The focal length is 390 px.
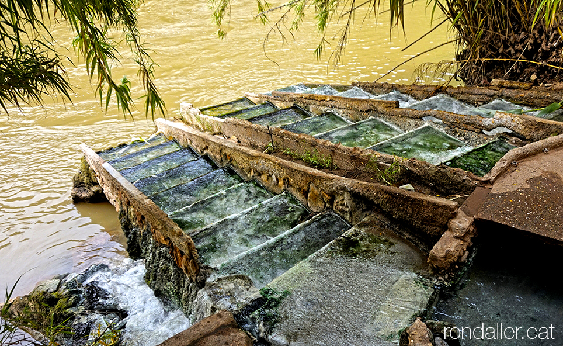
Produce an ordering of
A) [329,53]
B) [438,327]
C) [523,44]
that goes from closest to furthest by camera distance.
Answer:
[438,327] < [523,44] < [329,53]

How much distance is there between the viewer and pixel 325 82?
9734mm

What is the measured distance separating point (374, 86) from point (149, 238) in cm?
430

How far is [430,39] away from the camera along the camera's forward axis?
39.9ft

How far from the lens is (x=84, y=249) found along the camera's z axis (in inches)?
202

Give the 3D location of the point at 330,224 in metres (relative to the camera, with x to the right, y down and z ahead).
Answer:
(0.39, 0.42, 3.11)

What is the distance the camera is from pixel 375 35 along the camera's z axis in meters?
12.5

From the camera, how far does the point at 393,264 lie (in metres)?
2.41

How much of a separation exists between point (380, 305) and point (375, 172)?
55.5 inches

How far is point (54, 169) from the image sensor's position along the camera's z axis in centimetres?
711

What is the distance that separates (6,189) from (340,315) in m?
6.79

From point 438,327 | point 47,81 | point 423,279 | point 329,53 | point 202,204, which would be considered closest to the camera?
point 438,327

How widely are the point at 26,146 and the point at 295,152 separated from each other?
6.53 m

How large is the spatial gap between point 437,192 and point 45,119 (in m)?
9.03

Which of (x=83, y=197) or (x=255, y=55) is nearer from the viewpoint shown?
(x=83, y=197)

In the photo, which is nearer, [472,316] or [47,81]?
[472,316]

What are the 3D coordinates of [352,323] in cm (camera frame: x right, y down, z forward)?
(38, 79, 204)

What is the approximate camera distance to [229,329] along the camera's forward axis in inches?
77.4

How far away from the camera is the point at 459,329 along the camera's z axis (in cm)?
204

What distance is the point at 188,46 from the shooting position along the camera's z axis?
12633mm

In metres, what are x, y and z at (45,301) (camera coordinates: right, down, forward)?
(-2.32, 1.26, 3.78)

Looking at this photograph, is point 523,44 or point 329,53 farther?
point 329,53

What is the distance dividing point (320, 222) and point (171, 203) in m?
1.85
